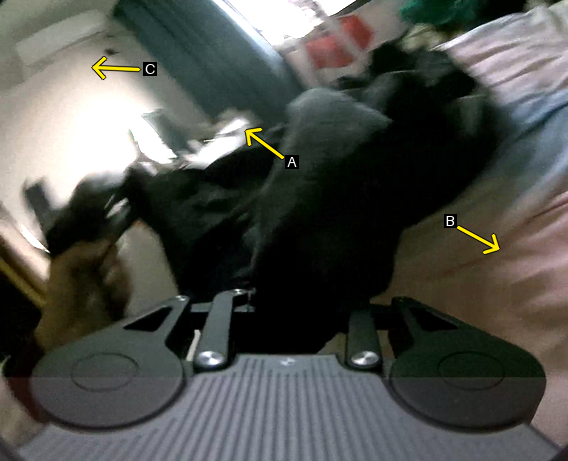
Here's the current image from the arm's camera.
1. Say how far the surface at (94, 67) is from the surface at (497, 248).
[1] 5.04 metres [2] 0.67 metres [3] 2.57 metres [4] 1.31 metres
3
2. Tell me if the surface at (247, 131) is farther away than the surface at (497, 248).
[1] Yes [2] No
1
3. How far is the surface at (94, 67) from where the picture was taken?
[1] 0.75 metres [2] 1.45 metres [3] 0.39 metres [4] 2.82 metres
2
